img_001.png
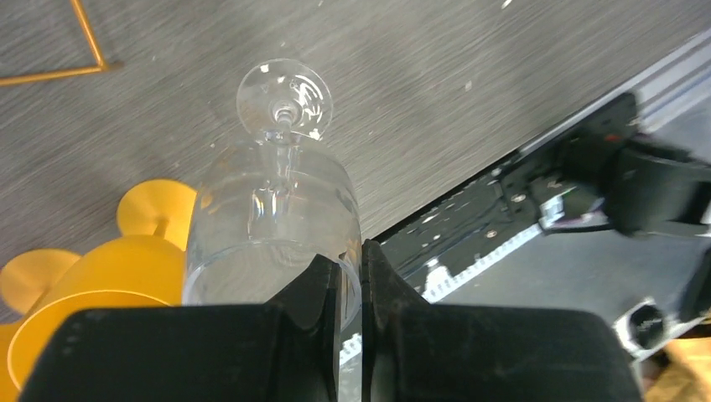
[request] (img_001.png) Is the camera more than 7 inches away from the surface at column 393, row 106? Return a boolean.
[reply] True
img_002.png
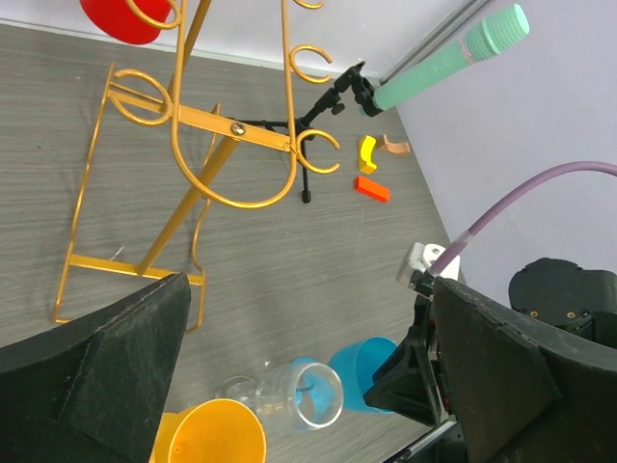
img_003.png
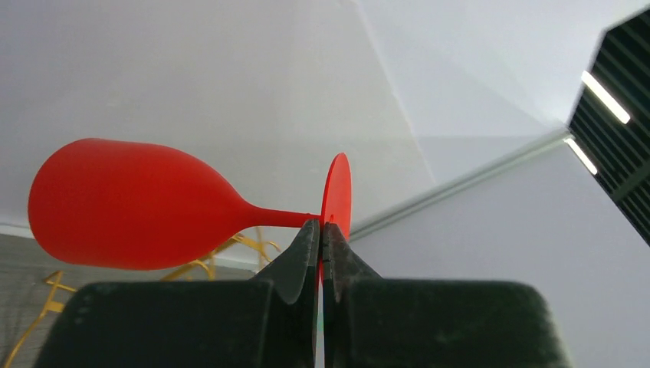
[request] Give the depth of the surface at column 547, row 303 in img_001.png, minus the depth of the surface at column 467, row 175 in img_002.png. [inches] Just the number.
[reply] -14.0
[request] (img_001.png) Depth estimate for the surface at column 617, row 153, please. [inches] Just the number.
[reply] 14.2
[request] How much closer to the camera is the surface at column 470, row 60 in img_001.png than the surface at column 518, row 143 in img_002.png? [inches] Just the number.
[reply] 18.0
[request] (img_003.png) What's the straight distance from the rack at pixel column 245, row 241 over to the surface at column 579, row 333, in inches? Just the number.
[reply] 32.2
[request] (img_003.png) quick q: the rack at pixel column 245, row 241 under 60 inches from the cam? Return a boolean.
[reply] True
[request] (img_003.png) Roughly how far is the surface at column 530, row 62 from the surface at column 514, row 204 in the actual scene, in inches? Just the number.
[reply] 17.0
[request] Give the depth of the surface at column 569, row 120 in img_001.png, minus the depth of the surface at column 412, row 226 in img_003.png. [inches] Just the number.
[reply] -22.4
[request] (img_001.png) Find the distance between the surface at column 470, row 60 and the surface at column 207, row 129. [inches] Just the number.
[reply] 10.0
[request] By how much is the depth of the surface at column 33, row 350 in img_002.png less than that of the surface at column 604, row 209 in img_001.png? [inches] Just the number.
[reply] 11.0
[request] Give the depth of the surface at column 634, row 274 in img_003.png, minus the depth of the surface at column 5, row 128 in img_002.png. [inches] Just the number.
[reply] 9.7
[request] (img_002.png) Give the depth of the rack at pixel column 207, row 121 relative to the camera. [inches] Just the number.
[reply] 9.8
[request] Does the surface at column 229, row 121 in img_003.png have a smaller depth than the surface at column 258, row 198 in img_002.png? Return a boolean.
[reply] True
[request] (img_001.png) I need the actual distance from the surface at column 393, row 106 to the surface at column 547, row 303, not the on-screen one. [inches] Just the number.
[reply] 15.9
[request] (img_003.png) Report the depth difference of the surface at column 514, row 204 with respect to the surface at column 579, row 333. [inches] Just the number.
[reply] 5.7
